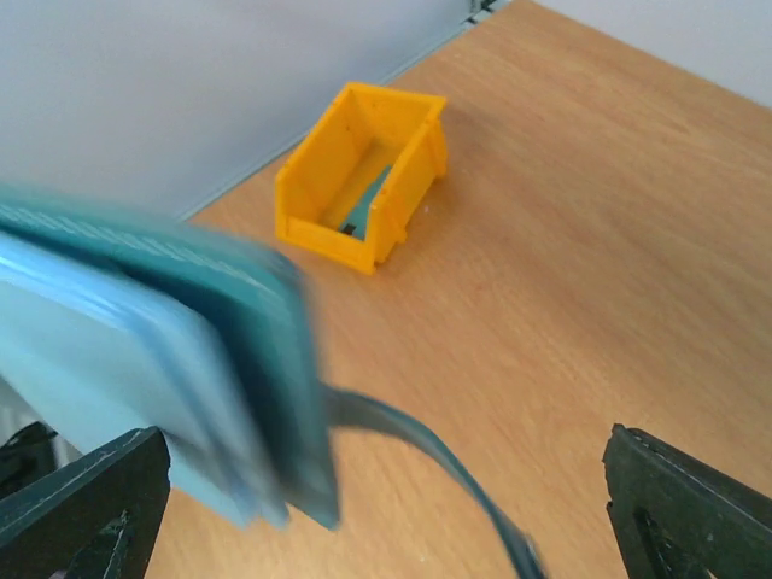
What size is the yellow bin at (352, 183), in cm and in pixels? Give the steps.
Actual size ≈ 18.5 cm
Edge pixels: (315, 251), (409, 92)
Size in pixels = √((409 - 315)² + (251 - 92)²) = 185 px
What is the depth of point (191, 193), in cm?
63.7
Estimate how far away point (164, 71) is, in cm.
52.2
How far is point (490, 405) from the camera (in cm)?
37.8
